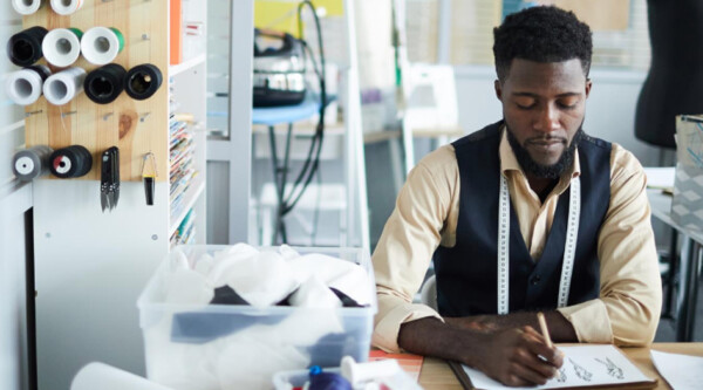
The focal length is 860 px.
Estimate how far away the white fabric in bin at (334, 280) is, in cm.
126.9
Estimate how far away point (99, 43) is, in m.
1.769
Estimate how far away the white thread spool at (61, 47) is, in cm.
175.2
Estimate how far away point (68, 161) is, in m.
1.774
